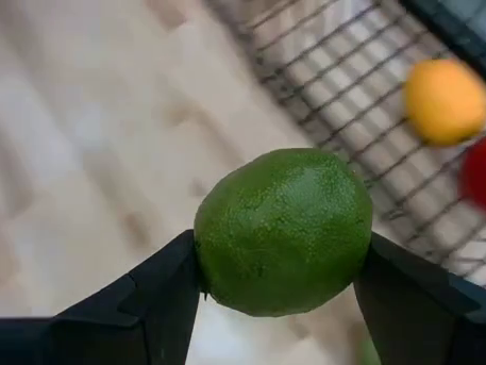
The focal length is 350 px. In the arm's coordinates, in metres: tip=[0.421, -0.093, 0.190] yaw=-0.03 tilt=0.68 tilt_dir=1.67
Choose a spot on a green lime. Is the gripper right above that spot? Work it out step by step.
Green lime: pixel (284, 231)
Going straight down, the gripper lands at: (283, 247)
Offset right in the image ≈ 0.001 m
Offset up in the image ≈ 0.000 m
Image right, in the arm's axes = (cos(yaw), sin(yaw)) = (cos(-0.03), sin(-0.03)) = (1.000, -0.030)
Image up, in the arm's axes = (-sin(yaw), cos(yaw)) = (0.030, 1.000)
Move = offset right × image right + offset up × image up = 0.001 × (1.000, -0.030) + 0.000 × (0.030, 1.000) = (0.001, 0.000) m
New position = tip + move = (0.421, -0.093) + (0.001, 0.000) = (0.422, -0.093) m
Length of the move = √(0.001² + 0.000²) = 0.001 m
Lined up (within 0.02 m)? 0.001 < 0.02, so yes
